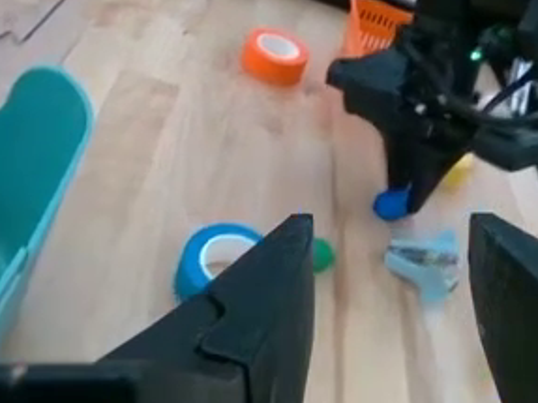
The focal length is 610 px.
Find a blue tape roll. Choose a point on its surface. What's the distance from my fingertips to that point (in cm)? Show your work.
Where the fingertips would meet: pixel (389, 233), depth ≈ 11.0 cm
Blue tape roll: pixel (222, 242), depth ≈ 36.3 cm
Ahead = object depth − fingertip depth = 36.3 − 11.0 = 25.3 cm
Right of the fingertips ≈ -7.6 cm
Down from the fingertips ≈ 5.0 cm
Total distance = √(ahead² + right² + down²) = √(25.3² + (-7.6)² + 5.0²) = 26.9 cm
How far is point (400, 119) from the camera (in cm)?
42.9
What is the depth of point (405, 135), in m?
0.439
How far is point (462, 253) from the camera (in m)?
0.471
